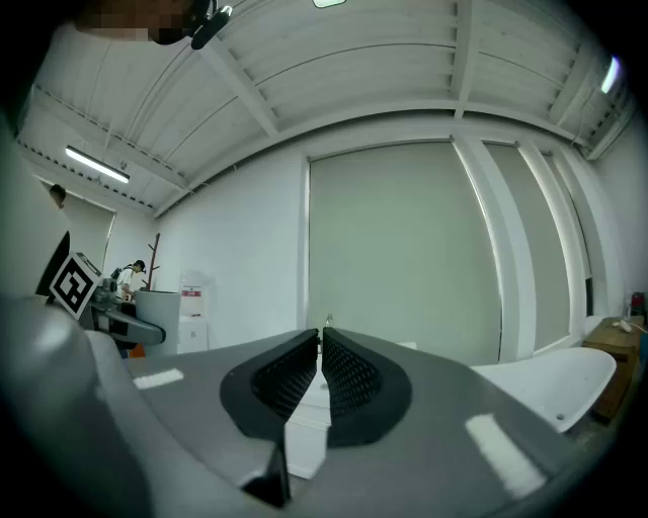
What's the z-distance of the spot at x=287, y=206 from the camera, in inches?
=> Around 54.4 inches.
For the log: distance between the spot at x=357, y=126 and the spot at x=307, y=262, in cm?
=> Roughly 154.1 centimeters.
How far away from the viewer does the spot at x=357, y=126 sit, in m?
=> The spot at x=357, y=126 sits about 1.339 meters away.
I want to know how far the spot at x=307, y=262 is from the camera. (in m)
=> The depth is 1.321 meters.
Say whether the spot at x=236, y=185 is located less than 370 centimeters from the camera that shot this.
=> yes
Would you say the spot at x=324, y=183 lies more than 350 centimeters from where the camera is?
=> no
